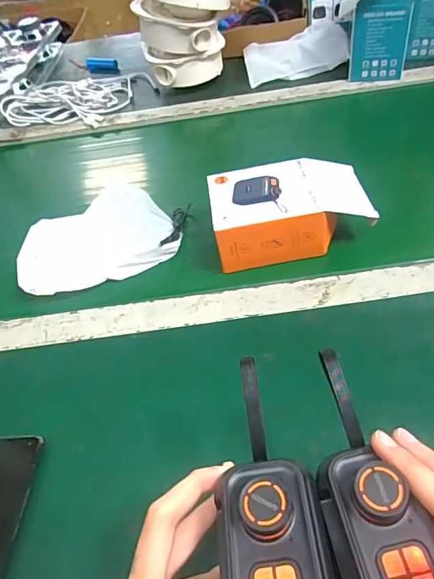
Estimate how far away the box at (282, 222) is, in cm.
47.6
